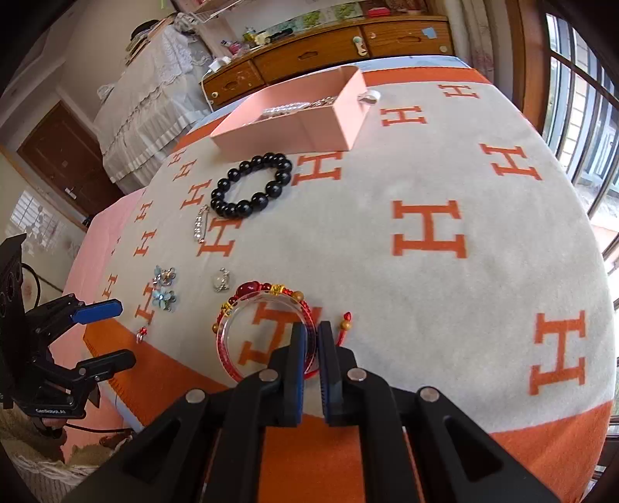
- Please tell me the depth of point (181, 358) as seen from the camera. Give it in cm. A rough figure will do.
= 16
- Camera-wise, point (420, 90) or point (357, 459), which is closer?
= point (357, 459)
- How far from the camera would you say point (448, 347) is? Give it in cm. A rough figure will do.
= 10
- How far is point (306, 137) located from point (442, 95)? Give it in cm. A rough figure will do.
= 18
